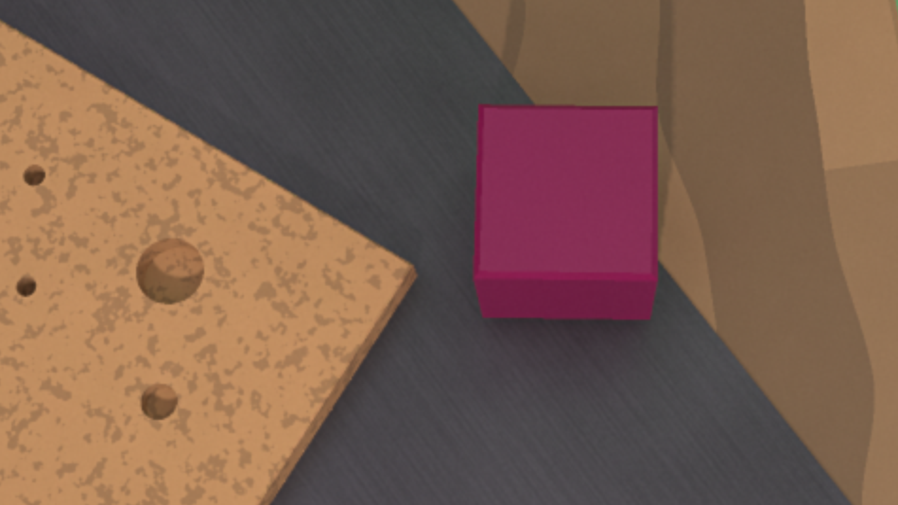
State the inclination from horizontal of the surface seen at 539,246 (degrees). about 0°
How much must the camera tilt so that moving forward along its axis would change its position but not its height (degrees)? about 74°
